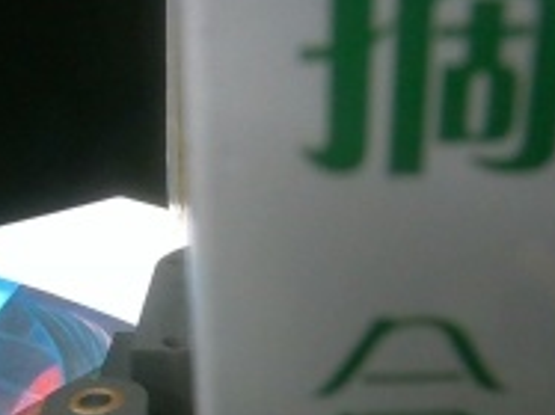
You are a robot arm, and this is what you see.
The range from the camera to the surface at <161, 366> is eight centimetres.
The vector from the surface at <158, 105> to the surface at <158, 78> has a length of seven centimetres.
Of the surface at <158, 105> and the surface at <96, 223>, the more distant from the viewpoint is the surface at <158, 105>.
Looking at the surface at <66, 125> and the surface at <51, 226>, the one further back is the surface at <66, 125>.
The surface at <158, 78> lies at roughly one hundred sixty-nine centimetres from the camera.
The distance between the lens and the surface at <34, 96> is one hundred fifty-one centimetres.
